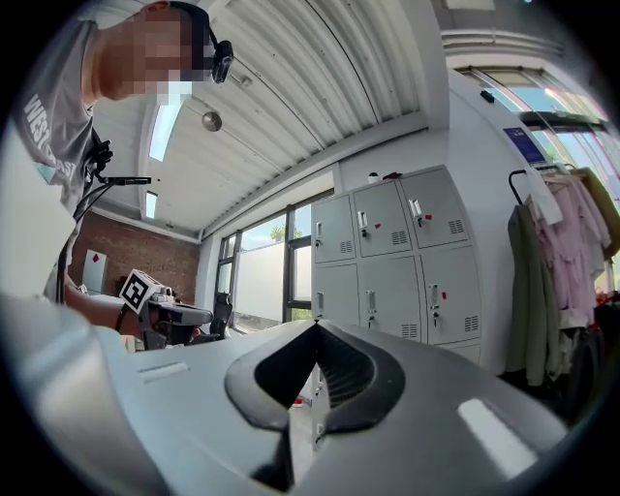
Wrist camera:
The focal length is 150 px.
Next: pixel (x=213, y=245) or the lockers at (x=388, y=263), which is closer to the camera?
lockers at (x=388, y=263)

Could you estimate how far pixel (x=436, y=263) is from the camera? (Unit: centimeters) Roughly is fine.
54

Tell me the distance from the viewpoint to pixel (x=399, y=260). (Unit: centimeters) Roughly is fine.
64

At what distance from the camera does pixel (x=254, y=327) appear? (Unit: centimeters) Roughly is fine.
236

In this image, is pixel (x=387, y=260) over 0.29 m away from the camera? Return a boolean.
true

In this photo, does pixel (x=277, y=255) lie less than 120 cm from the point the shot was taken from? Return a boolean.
false

